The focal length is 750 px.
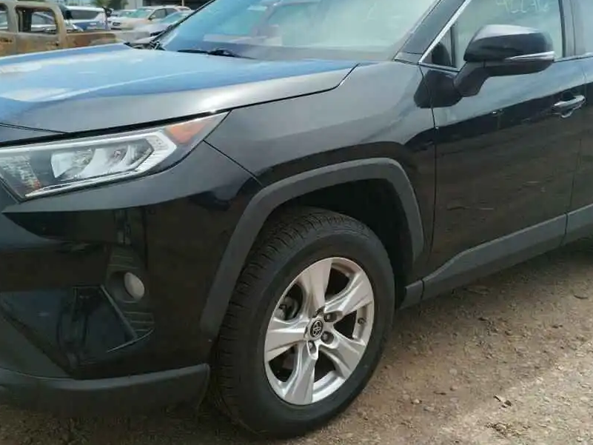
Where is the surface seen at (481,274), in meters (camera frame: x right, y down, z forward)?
(0.81, 0.23, 3.27)

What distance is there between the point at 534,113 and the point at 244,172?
158cm

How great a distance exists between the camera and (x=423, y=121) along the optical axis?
2.79m

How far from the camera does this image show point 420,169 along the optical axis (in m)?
2.79

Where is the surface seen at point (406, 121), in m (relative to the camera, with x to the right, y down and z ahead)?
(0.40, -0.37, 2.73)

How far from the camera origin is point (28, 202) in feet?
6.85

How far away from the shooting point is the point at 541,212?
3.50 meters

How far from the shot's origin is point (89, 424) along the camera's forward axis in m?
2.77

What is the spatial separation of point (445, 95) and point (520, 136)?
518mm

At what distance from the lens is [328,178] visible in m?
2.50

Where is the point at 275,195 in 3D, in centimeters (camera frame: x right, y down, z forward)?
(-7, -8, 234)

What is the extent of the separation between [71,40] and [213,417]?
10.3 meters

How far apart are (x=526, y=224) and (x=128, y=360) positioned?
2.02m

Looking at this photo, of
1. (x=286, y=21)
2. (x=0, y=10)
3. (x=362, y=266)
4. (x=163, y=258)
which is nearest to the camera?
(x=163, y=258)

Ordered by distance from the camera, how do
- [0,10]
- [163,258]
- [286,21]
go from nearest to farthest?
[163,258]
[286,21]
[0,10]

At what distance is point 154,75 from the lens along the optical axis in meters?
2.56

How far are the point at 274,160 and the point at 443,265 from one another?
1061 mm

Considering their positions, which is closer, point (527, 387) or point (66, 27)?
point (527, 387)

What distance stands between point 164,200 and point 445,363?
1733 mm

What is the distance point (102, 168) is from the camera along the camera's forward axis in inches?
83.9

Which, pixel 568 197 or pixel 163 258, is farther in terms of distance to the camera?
pixel 568 197

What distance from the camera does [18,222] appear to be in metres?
2.09

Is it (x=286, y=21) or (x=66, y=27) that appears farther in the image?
(x=66, y=27)
